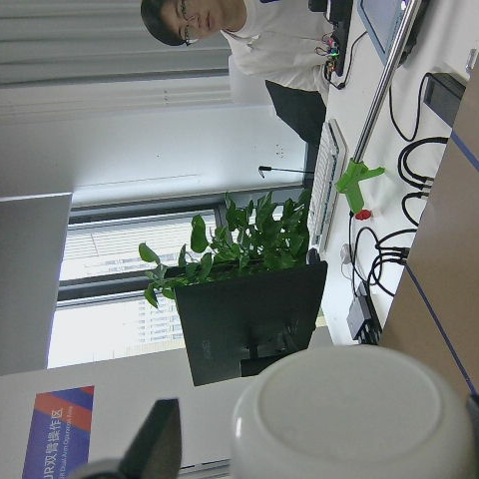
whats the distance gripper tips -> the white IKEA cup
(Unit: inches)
2 inches
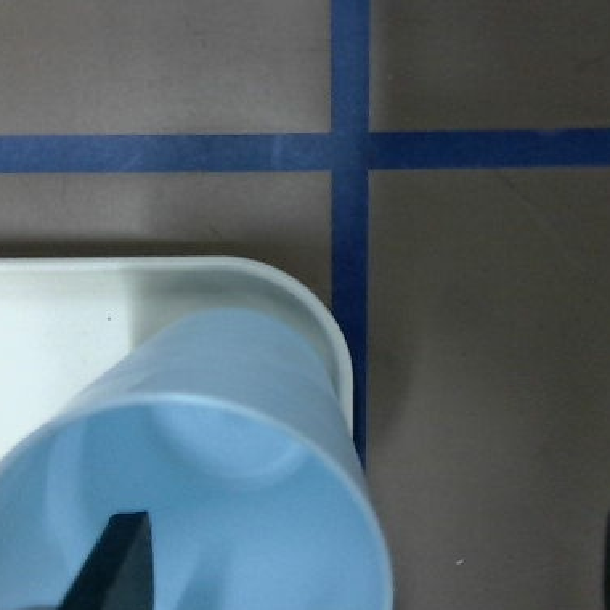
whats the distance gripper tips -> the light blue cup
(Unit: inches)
3 inches
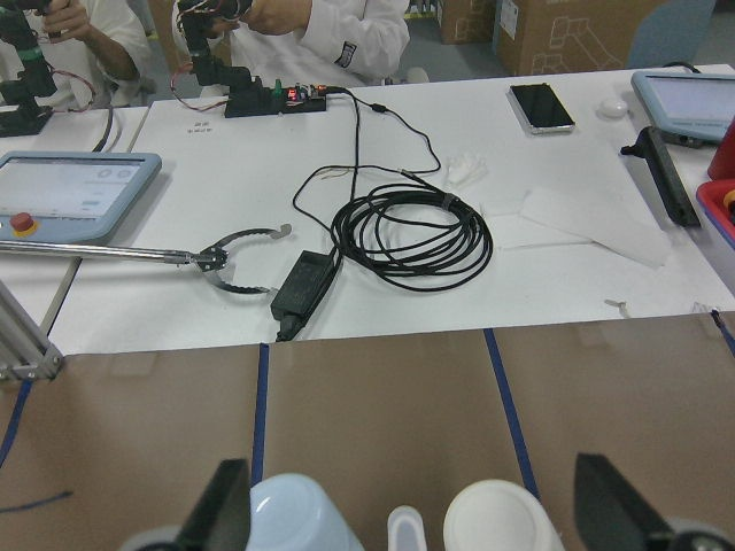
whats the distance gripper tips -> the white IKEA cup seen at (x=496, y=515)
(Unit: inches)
7 inches
